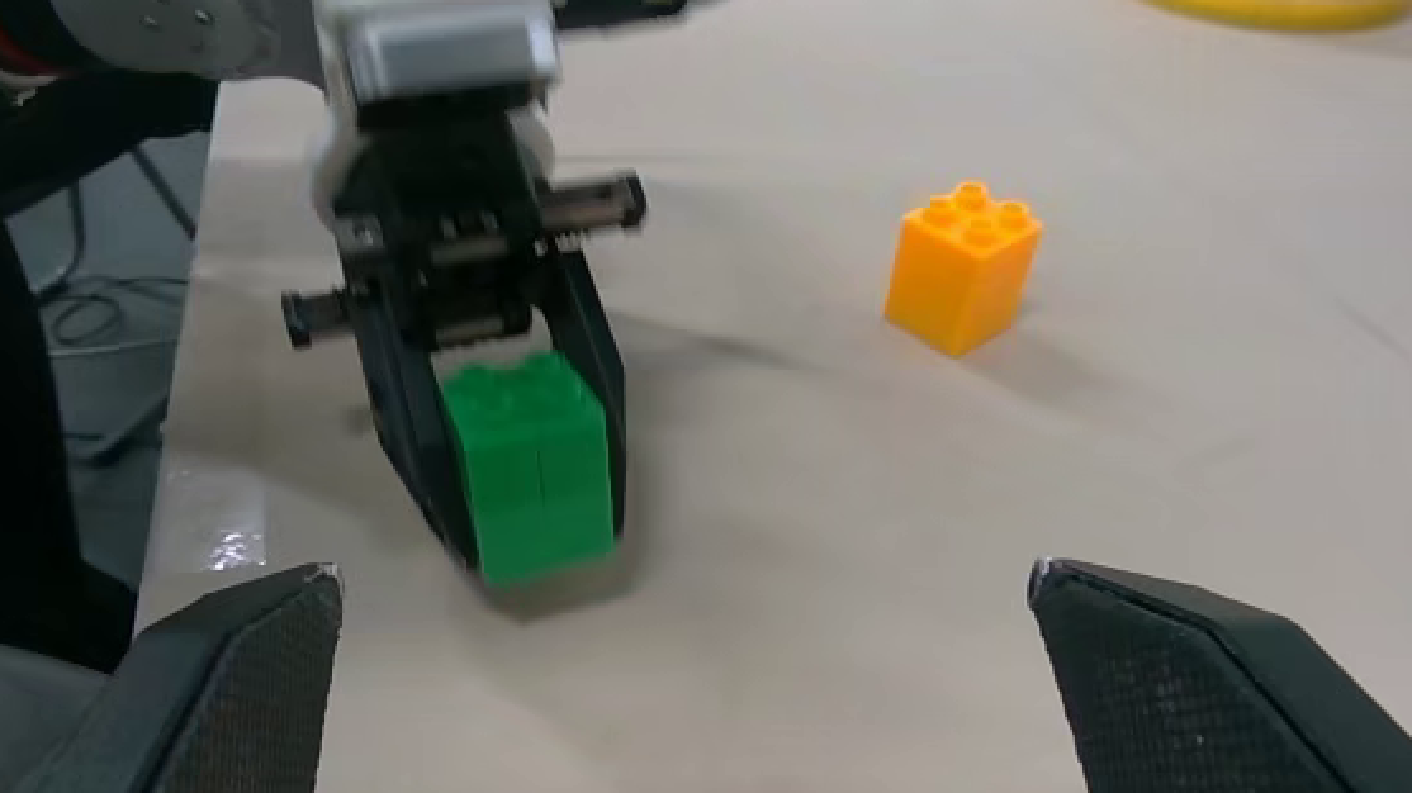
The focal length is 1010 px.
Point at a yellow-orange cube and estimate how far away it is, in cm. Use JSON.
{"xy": [969, 244], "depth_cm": 28.8}
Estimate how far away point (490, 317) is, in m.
0.248
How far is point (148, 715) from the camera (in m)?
0.066
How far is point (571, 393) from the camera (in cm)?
22.0
